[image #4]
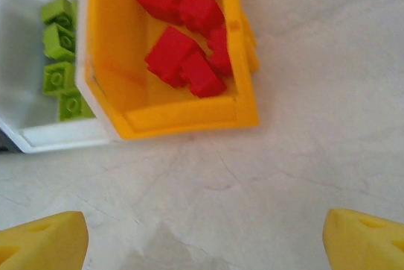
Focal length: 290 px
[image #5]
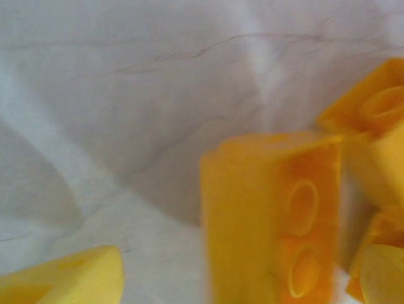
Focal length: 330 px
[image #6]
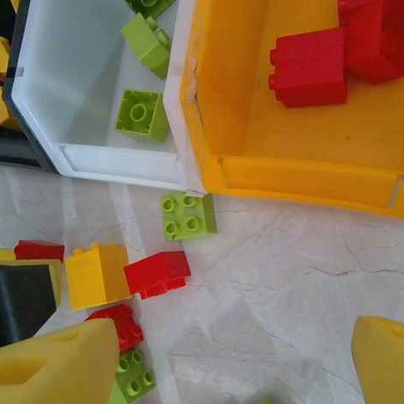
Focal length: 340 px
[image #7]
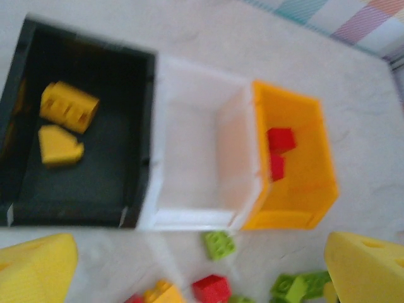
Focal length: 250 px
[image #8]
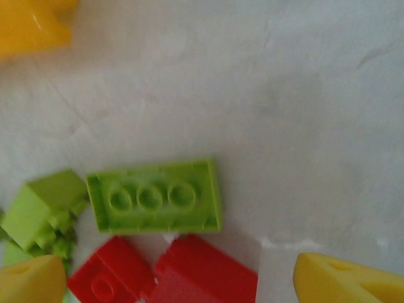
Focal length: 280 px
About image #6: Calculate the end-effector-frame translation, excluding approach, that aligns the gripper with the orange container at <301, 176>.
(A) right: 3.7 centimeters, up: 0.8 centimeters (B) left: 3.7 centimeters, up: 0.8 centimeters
A
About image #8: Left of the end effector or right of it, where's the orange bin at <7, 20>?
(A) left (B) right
A
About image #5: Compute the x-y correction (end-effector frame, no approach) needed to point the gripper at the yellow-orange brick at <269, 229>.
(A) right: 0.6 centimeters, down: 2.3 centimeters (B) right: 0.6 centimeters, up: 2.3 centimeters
B
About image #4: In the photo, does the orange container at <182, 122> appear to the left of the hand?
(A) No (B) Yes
B
